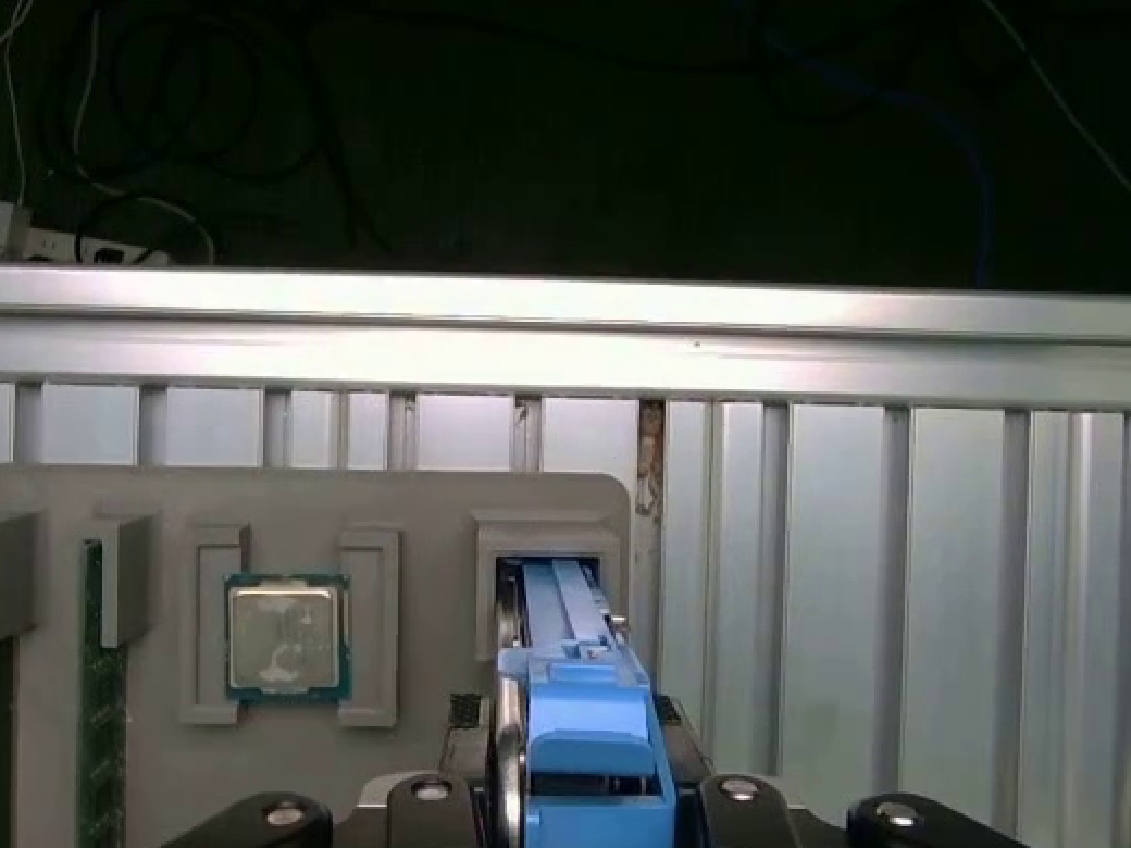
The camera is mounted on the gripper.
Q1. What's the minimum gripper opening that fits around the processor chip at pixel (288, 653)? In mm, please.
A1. I'd put it at 35 millimeters.

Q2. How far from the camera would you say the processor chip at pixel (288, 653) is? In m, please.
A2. The depth is 0.253 meters.

